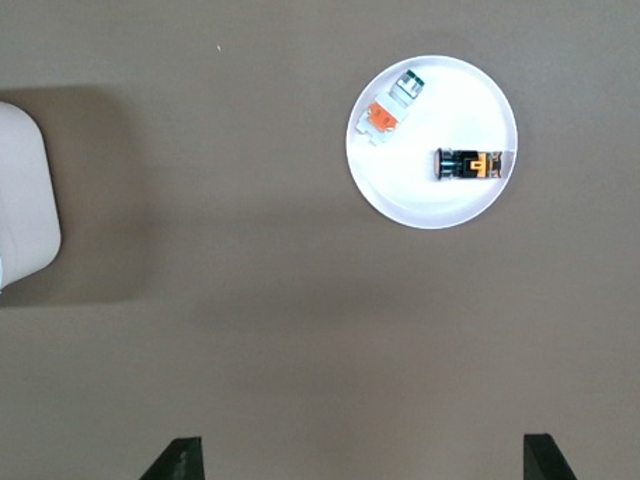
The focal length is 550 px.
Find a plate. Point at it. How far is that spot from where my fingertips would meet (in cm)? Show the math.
Where the fingertips would meet: pixel (363, 445), depth ≈ 16.4 cm
Plate: pixel (459, 111), depth ≈ 59.4 cm
Ahead = object depth − fingertip depth = 59.4 − 16.4 = 43.0 cm
Right of the fingertips ≈ 7.7 cm
Down from the fingertips ≈ -20.9 cm
Straight-line distance = √(ahead² + right² + down²) = √(43.0² + 7.7² + (-20.9)²) = 48.4 cm
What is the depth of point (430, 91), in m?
0.591
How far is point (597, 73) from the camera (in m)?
0.578
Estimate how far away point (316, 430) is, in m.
0.685
